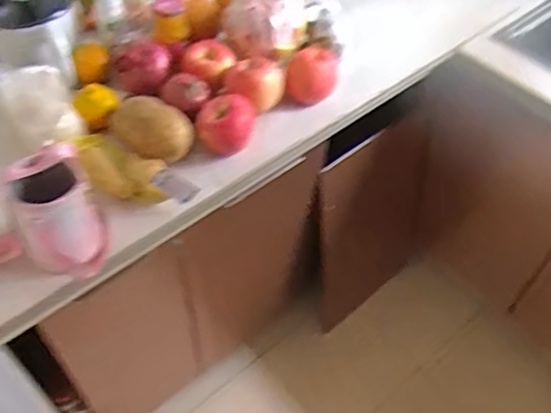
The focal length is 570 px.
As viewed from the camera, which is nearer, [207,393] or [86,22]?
[86,22]

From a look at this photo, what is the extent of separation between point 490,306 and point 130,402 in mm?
976

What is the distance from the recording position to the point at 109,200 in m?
0.819

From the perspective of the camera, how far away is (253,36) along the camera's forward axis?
3.203 ft

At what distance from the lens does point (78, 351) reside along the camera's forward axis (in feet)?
4.048

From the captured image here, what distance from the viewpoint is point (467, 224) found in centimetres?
160.5

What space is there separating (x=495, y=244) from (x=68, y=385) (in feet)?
3.751

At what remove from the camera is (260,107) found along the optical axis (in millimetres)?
990

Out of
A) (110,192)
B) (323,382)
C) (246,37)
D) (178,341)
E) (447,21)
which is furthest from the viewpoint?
(447,21)

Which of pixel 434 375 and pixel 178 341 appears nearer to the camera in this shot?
pixel 178 341

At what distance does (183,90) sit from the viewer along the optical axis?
93.2cm

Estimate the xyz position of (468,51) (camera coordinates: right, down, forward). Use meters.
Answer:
(0.417, -0.335, 1.223)

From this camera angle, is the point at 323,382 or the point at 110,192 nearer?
the point at 110,192

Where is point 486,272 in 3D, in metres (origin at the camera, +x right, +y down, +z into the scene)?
(0.586, 0.182, 1.577)

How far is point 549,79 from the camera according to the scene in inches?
48.39

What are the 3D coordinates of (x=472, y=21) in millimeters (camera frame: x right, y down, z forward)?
(583, -548, 1682)

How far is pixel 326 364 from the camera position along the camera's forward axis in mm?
1549

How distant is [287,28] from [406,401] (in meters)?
1.028

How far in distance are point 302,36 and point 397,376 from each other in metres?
0.970

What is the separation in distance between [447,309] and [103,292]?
939mm

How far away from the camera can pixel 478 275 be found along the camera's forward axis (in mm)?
1588

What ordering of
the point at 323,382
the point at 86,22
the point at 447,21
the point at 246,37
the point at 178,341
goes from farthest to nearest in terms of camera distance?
the point at 447,21 → the point at 323,382 → the point at 178,341 → the point at 86,22 → the point at 246,37

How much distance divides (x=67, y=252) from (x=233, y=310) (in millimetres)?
709
